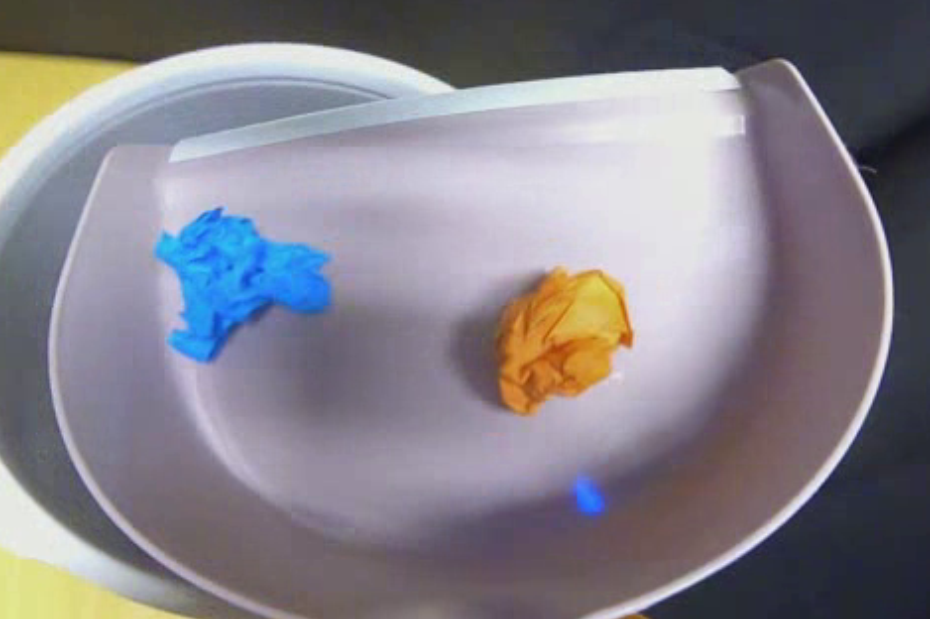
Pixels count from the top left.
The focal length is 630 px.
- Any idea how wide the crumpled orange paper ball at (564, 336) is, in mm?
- 35 mm or so.
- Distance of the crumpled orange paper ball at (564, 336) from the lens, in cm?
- That's 15.2 cm.
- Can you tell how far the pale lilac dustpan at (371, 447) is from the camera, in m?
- 0.158 m, roughly.
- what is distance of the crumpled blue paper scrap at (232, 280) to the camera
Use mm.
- Maybe 170 mm.
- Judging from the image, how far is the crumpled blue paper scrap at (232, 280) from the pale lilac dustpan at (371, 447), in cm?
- Around 6.5 cm.
